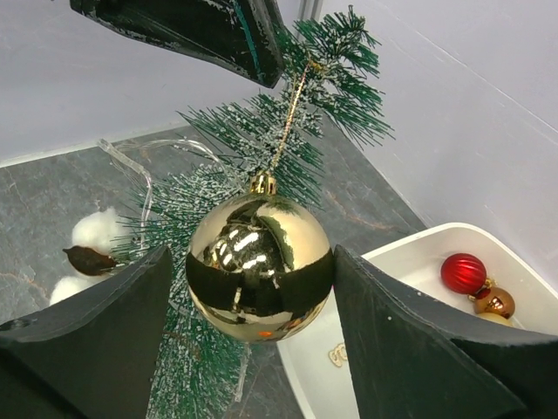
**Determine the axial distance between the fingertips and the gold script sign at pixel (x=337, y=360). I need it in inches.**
The forward distance from the fingertips along the tool axis to the gold script sign at pixel (x=337, y=360) is 2.8 inches.

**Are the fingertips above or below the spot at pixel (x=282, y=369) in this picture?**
In the picture, the fingertips are above the spot at pixel (x=282, y=369).

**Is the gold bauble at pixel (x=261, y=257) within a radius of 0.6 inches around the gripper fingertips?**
Nope

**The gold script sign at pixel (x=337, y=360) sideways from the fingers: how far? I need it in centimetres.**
The lateral move that lines the hand up with the gold script sign at pixel (x=337, y=360) is 10.3 centimetres right.

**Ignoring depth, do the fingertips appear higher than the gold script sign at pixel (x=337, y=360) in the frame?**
Yep.

